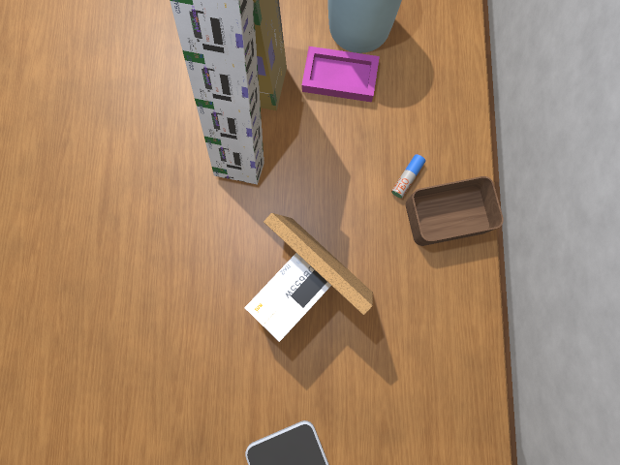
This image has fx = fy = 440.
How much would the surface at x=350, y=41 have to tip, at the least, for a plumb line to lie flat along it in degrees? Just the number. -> 4
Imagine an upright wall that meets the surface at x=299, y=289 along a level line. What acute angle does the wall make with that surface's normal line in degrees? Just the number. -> 0
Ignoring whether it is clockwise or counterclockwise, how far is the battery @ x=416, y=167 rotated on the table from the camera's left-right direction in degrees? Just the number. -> 57
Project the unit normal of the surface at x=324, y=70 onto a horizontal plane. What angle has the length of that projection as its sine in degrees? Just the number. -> 0
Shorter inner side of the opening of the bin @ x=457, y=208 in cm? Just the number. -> 5.3
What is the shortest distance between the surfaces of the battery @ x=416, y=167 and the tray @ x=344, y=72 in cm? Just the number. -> 8.1
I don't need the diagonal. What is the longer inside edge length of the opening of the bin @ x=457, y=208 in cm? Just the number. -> 8.3
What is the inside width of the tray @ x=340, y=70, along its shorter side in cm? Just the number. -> 3.3
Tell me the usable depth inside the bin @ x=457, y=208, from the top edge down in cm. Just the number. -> 3.3
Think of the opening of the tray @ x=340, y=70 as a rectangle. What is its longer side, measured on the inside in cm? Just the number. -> 6.6
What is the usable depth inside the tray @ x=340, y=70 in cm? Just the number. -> 0.8
